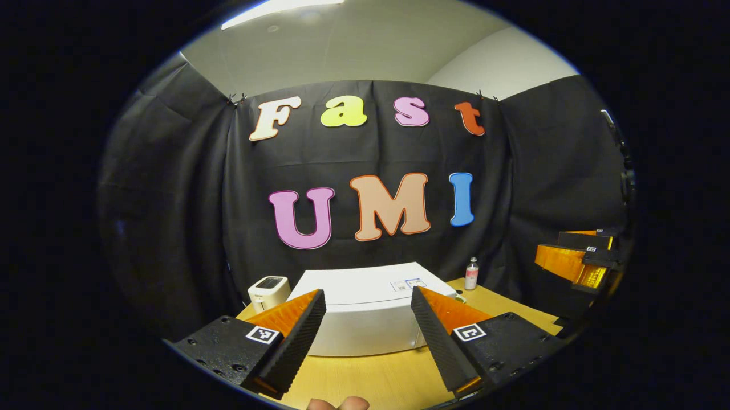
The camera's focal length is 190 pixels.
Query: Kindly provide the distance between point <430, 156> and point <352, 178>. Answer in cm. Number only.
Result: 39.8
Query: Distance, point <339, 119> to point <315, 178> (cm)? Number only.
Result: 35.9
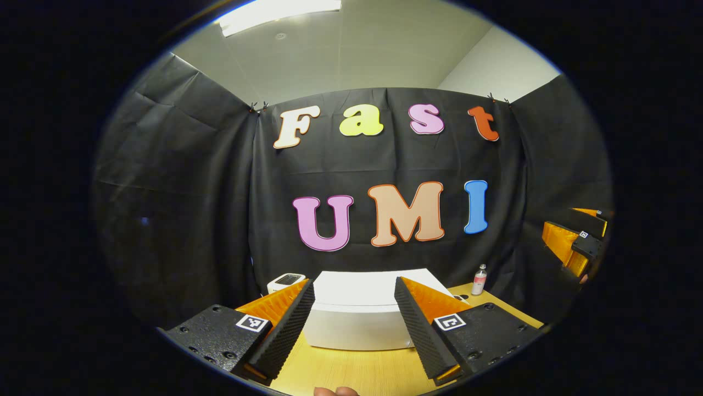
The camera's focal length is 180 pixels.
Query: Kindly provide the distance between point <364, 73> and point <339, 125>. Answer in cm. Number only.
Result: 140.6
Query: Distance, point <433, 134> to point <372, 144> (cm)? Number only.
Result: 33.0
